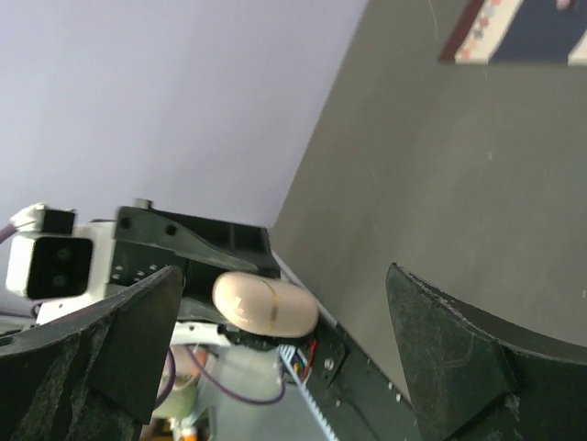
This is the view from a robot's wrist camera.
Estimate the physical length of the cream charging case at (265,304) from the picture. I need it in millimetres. Around 55 mm
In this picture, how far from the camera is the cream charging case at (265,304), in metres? Around 0.172 m
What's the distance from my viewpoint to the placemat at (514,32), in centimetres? Around 40.8 cm
